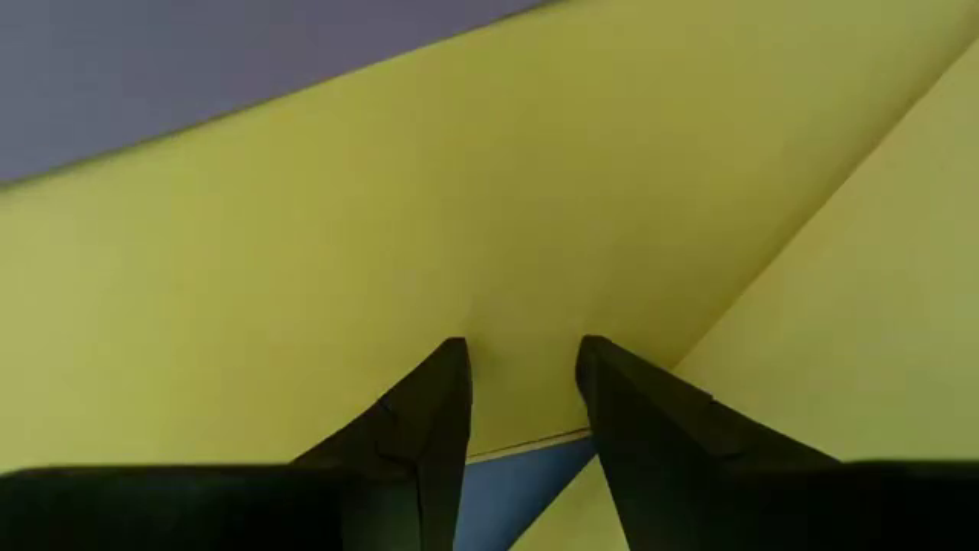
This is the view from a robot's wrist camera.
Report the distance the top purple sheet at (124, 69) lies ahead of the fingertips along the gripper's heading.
8 millimeters
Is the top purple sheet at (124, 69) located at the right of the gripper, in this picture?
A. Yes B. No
B.
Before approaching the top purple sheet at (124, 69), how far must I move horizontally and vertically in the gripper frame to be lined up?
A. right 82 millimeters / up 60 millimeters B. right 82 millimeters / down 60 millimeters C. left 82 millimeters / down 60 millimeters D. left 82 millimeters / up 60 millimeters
D.
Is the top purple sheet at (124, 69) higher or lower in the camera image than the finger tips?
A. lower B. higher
B.
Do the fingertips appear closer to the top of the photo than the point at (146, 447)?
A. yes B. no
A.
